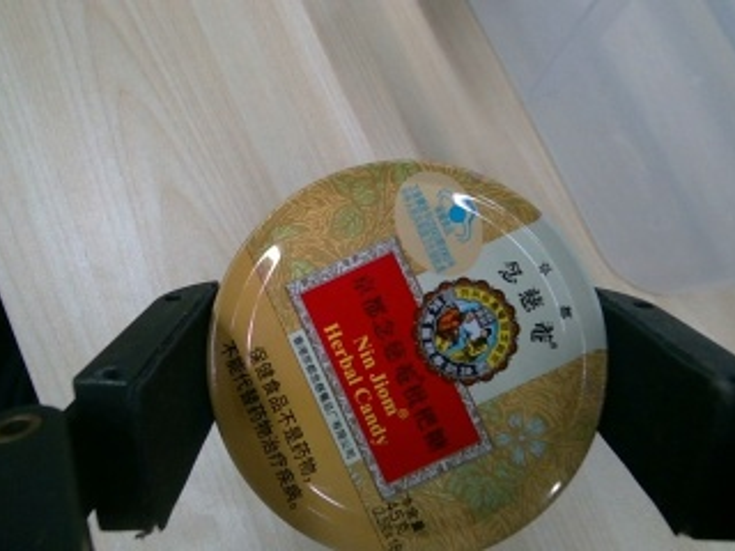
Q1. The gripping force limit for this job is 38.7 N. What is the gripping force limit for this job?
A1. The gripping force limit is 38.7 N.

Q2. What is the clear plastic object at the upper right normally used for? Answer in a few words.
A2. Holding or storing things

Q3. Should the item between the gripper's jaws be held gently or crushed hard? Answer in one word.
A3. Gently

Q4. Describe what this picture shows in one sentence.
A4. A round gold tin of Nin Jiom Herbal Candy sits between two black gripper jaws above a light wood-grain surface, with a clear plastic container at the upper right.

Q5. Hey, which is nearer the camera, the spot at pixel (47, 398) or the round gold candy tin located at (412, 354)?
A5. the round gold candy tin located at (412, 354)

